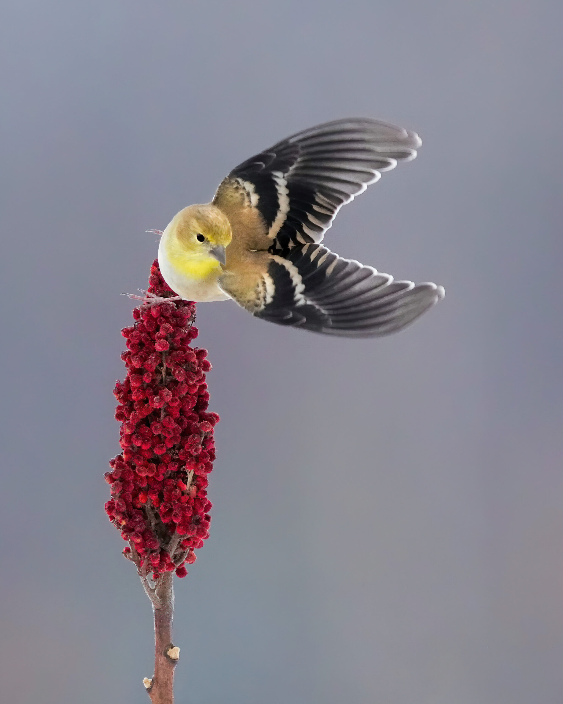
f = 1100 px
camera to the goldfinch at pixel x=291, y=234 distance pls Estimated at 37.3 centimetres.
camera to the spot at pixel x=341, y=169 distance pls Estimated at 36.3 centimetres.
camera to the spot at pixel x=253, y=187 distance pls Estimated at 36.8 centimetres.
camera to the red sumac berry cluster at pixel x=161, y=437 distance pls Estimated at 38.5 centimetres.
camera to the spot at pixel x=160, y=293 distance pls Estimated at 38.5 centimetres.
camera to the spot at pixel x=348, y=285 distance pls Estimated at 35.2 centimetres.
